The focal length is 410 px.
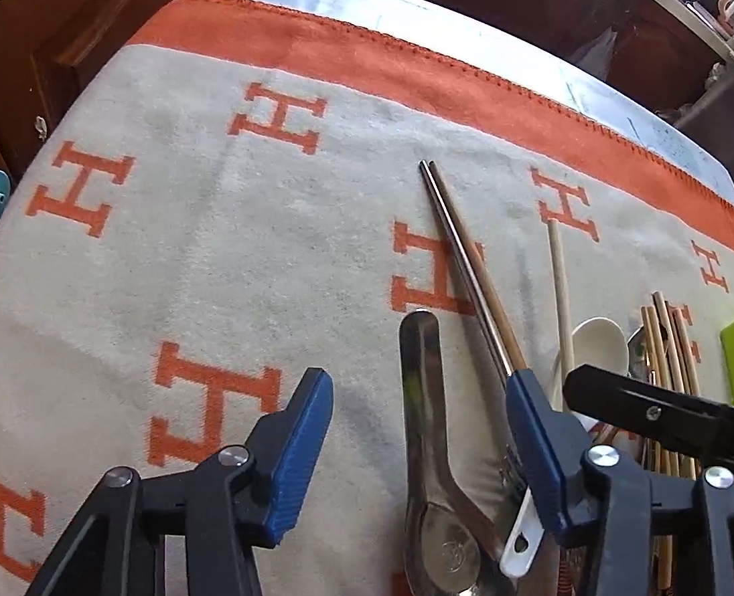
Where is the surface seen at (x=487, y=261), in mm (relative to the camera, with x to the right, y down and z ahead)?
(57, -17, 192)

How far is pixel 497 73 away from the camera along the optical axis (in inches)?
10.95

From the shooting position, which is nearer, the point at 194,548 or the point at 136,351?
the point at 194,548

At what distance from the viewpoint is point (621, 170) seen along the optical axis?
268 mm

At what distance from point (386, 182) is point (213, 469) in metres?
0.155

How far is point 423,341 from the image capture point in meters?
0.116

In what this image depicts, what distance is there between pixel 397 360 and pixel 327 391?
48 mm

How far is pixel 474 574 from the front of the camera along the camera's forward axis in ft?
0.405

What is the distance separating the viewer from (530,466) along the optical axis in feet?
0.284

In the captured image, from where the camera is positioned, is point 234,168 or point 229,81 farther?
point 229,81

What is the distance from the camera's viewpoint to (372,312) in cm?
16.5

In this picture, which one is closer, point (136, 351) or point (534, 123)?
point (136, 351)

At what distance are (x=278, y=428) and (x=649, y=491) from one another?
82mm

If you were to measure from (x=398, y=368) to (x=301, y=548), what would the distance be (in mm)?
78

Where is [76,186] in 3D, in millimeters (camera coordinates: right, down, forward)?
(-135, -46, 149)

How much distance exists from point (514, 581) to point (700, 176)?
46.1cm

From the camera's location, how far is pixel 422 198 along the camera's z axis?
0.197m

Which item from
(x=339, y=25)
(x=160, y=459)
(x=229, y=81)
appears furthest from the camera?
(x=339, y=25)

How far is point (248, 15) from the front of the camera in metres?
0.226

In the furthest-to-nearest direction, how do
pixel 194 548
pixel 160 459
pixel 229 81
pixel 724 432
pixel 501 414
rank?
pixel 229 81 > pixel 501 414 > pixel 160 459 > pixel 724 432 > pixel 194 548

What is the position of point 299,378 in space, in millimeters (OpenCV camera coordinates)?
(-25, 29, 147)

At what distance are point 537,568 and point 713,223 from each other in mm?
366

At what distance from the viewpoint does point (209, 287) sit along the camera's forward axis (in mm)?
151
